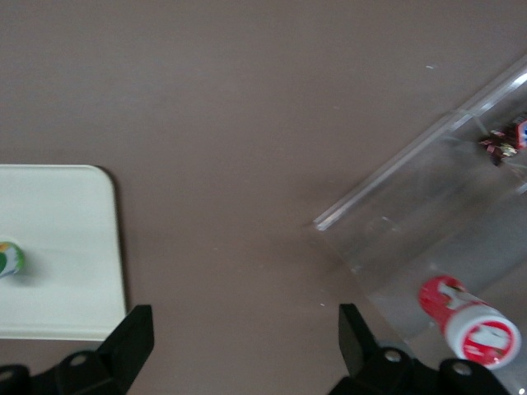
Calculate the gripper-frame translation, excluding approach, that aligns the gripper with the red gum. Move the gripper 18.6 centimetres right and 7.1 centimetres down.
How much approach distance remains between the fingertips and the red gum? Around 11.3 centimetres forward.
